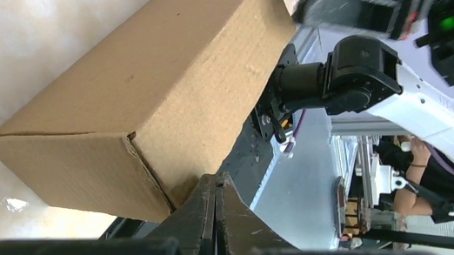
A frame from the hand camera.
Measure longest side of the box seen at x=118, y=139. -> Roughly 192 mm.
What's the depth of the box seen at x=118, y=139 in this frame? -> It's about 114 mm away.
